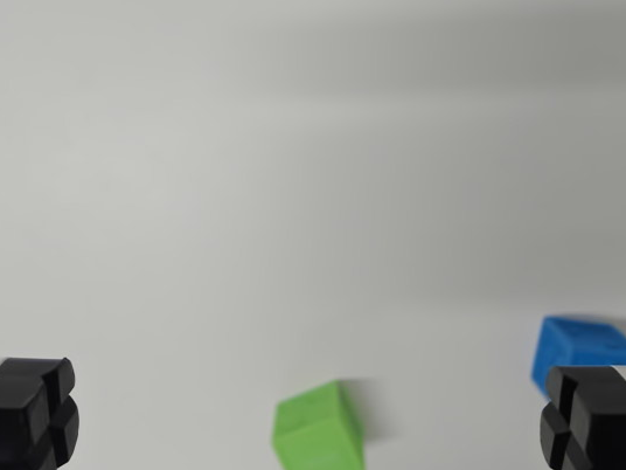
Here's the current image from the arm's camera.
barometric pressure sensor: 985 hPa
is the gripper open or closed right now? The gripper is open, with its two fingers wide apart.
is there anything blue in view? Yes, on the right side.
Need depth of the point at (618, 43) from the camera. Close to 40.0 cm.
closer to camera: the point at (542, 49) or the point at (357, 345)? It looks like the point at (542, 49) is nearer.
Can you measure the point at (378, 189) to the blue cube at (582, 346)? Straight line: 17.8 cm.
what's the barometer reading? 985 hPa
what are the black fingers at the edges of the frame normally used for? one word Gripping
